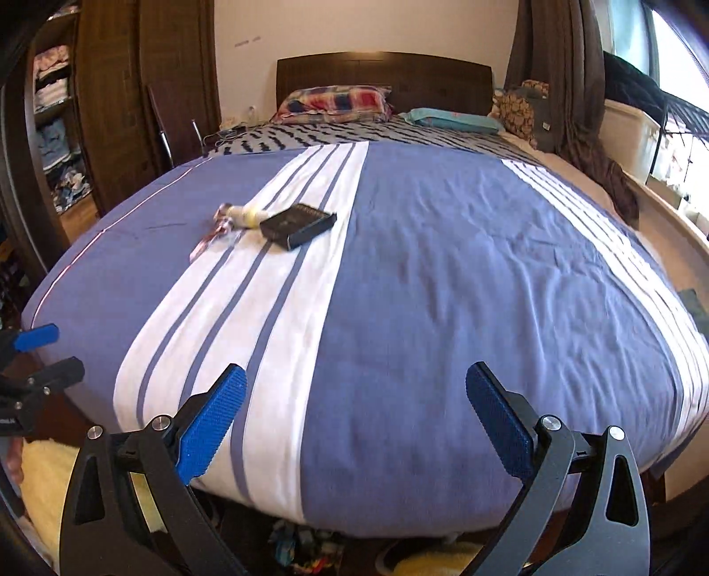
Measured from the camera, point [487, 219] is 38.8 centimeters away.
Weighing point [233, 350] against point [527, 163] for camera distance, the nearer is point [233, 350].
Between point [368, 63] and point [332, 314], the one closer to the camera is point [332, 314].
Out of point [298, 325] and point [391, 79], the one further from the camera is point [391, 79].
